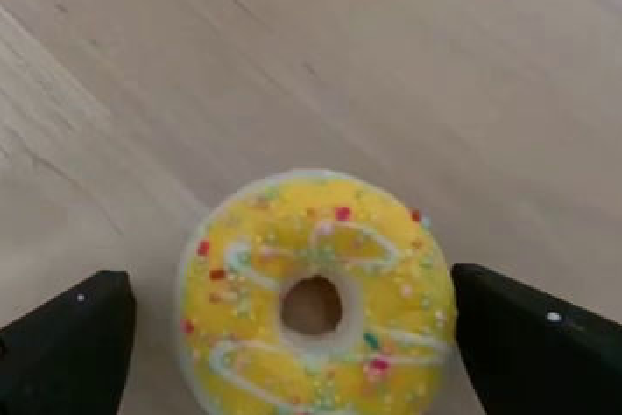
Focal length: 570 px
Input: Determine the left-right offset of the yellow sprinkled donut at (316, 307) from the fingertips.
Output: right: 0.1 in
